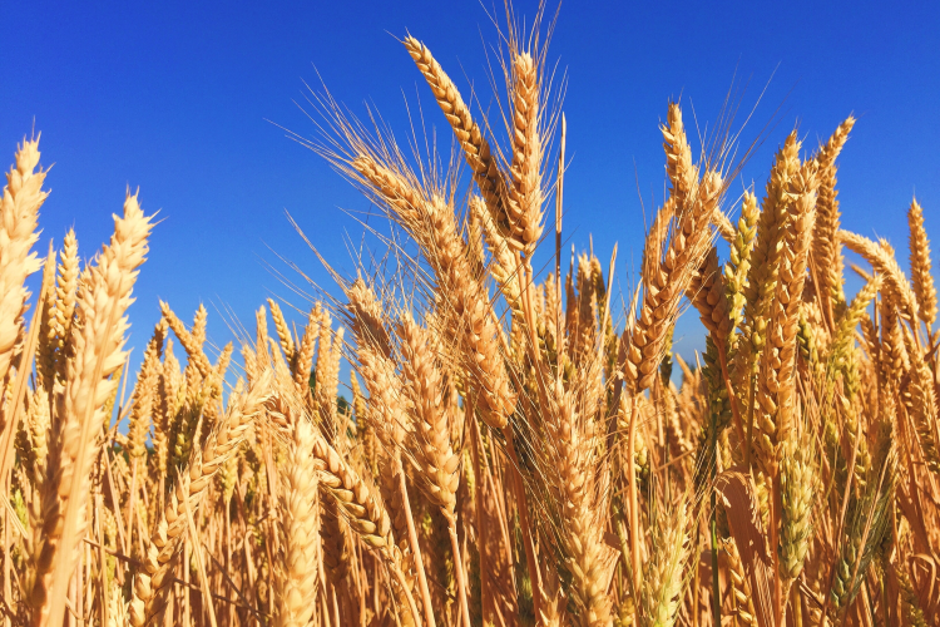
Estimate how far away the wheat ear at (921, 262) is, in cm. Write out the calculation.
Edges: (912, 200), (930, 329)
Real size ~ 8.4 cm
Apparent size = sqrt((930 - 912)**2 + (329 - 200)**2) = 130 px
Focal length ~ 780 px
Depth = focal length * real size / apparent size = 780 * 8.4 / 130 = 50.4 cm
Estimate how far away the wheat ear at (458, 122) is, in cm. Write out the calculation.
Edges: (408, 34), (510, 235)
Real size ~ 8.8 cm
Apparent size = sqrt((510 - 408)**2 + (235 - 34)**2) = 225 px
Depth = focal length * real size / apparent size = 780 * 8.8 / 225 = 30.5 cm
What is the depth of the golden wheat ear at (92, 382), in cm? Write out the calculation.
Edges: (130, 193), (35, 625)
Real size ~ 9.3 cm
Apparent size = sqrt((130 - 35)**2 + (625 - 193)**2) = 442 px
Depth = focal length * real size / apparent size = 780 * 9.3 / 442 = 16.4 cm
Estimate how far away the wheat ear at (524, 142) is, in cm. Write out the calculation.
Edges: (527, 52), (525, 255)
Real size ~ 7.6 cm
Apparent size = sqrt((527 - 525)**2 + (255 - 52)**2) = 203 px
Depth = focal length * real size / apparent size = 780 * 7.6 / 203 = 29.2 cm
